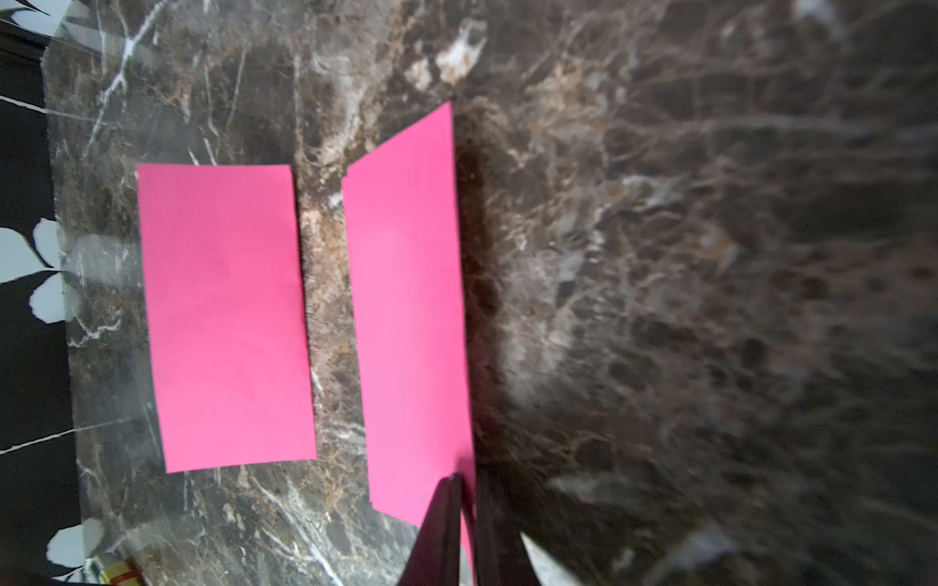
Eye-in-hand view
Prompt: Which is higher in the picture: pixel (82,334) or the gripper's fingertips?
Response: pixel (82,334)

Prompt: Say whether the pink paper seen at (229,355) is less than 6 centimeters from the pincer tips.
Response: no

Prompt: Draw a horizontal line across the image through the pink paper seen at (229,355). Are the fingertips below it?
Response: yes

